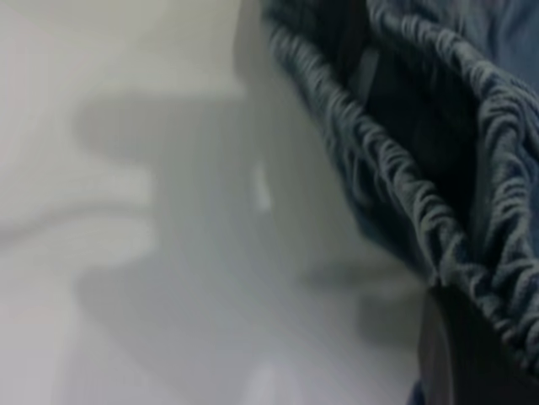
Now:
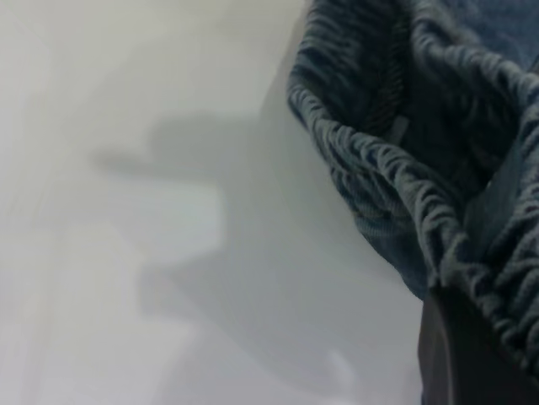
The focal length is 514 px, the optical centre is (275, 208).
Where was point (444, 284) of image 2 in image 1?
on the gripper
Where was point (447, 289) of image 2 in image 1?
on the gripper
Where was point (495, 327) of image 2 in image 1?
on the gripper
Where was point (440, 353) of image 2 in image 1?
on the gripper
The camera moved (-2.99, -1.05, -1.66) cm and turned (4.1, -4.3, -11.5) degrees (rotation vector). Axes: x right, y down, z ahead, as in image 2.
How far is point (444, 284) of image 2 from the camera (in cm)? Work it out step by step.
Match in image 1: it moves with the camera, so can't triangulate
Depth by eye ≈ 12.6 cm
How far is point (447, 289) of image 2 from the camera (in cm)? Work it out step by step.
Match in image 1: it moves with the camera, so can't triangulate
Depth by eye ≈ 12.3 cm
